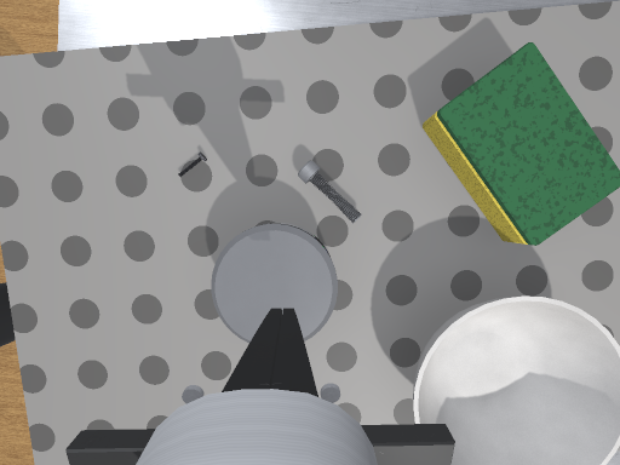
Please report the distance between the lens and the sponge seen at (523, 149). I need it in cm. Roughly is fine. Answer: approximately 17 cm
If I'm looking through this camera, how far away is the bolt seen at (313, 176) (cm)? Roughly is fine. Answer: approximately 19 cm
Say the depth of the spot at (118, 369). I need it in cm. Roughly is fine. Answer: approximately 21 cm
Estimate the camera's range to the bowl seen at (522, 384). I need it in cm. Roughly is fine. Answer: approximately 21 cm
How distant is the bolt seen at (313, 176) from the sponge seen at (523, 149) (cm)? Roughly is fine. Answer: approximately 14 cm
Say whether the spot at (367, 150) is located less than 10 cm from the camera that shot this. Answer: no
Could you estimate how far the spot at (276, 44) is from the camera (cm)? Roughly is fine. Answer: approximately 20 cm
Ranking the spot at (193, 260) and the can seen at (274, 279) by distance from the camera, which comes out farther? Answer: the spot at (193, 260)
